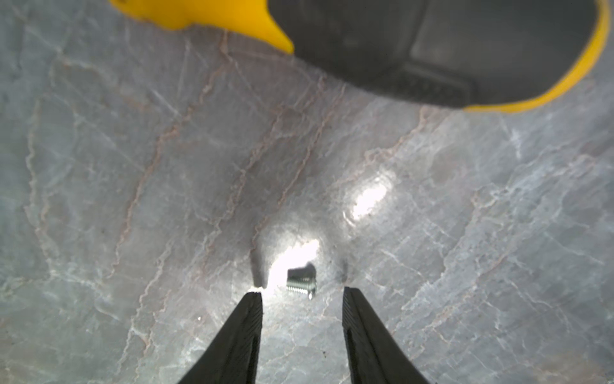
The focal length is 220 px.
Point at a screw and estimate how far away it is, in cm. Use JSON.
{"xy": [297, 284], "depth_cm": 10.4}
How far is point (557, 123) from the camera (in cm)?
7.8
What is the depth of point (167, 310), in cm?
10.8
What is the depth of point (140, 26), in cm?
6.4
